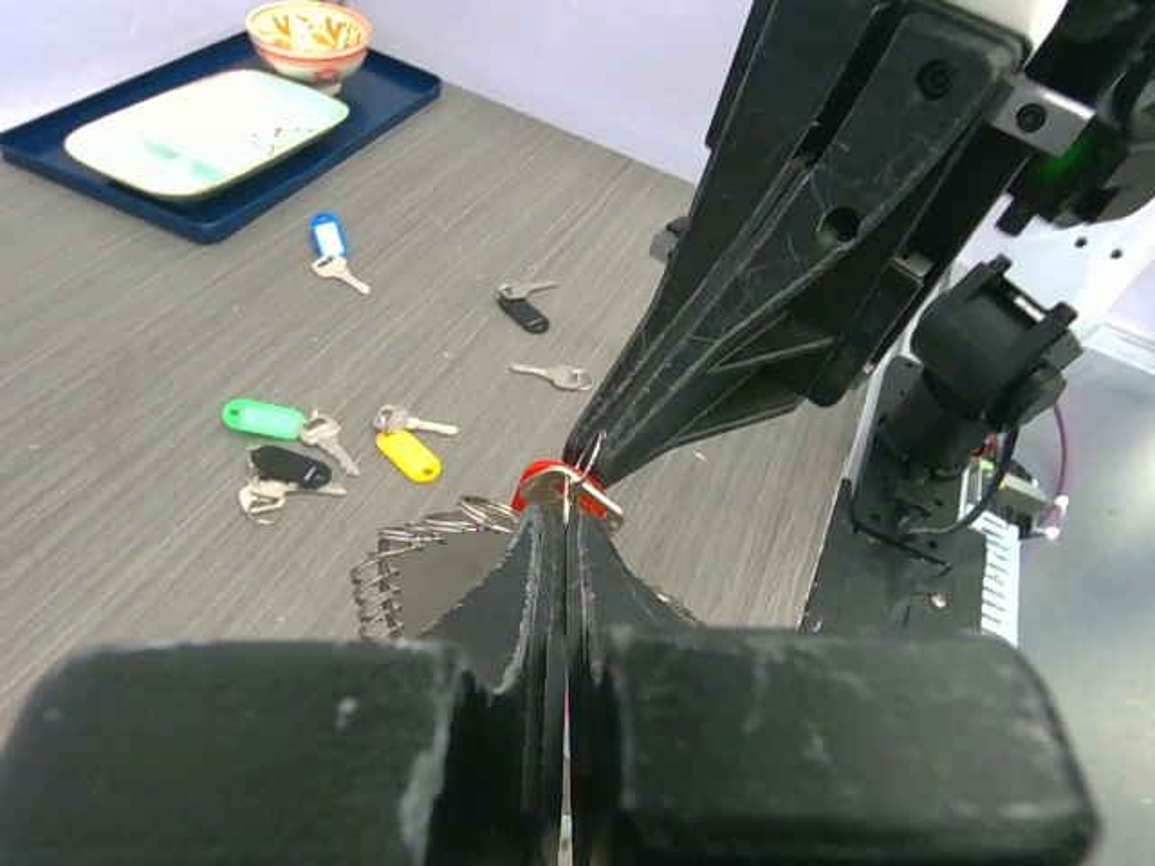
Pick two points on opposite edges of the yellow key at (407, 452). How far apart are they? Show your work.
Real size ≈ 4.4 cm
Endpoints: (386, 431), (434, 479)
Apparent size = √((434 − 386)² + (479 − 431)²) = 68 px
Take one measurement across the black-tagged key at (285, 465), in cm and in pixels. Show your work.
Real size ≈ 4.9 cm
Endpoints: (249, 454), (330, 479)
Apparent size = √((330 − 249)² + (479 − 454)²) = 85 px
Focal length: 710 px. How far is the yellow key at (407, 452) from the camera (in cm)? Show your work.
Depth = focal length × real size ÷ apparent size = 710 × 4.4 ÷ 68 = 45.9 cm
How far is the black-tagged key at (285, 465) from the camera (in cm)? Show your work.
Depth = focal length × real size ÷ apparent size = 710 × 4.9 ÷ 85 = 40.9 cm
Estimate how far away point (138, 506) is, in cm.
38.7
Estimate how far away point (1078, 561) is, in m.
0.492
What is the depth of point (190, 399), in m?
0.440
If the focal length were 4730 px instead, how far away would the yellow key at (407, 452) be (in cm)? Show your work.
Depth = focal length × real size ÷ apparent size = 4730 × 4.4 ÷ 68 = 306.1 cm
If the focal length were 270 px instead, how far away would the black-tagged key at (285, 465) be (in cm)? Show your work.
Depth = focal length × real size ÷ apparent size = 270 × 4.9 ÷ 85 = 15.6 cm
